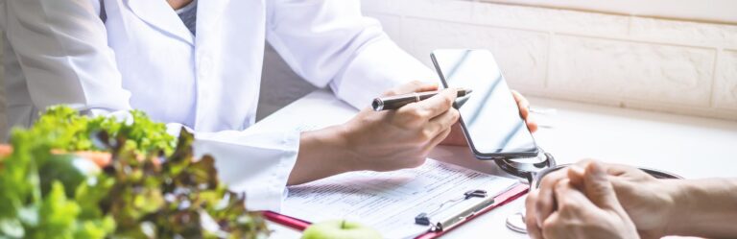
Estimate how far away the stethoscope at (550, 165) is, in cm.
134.9
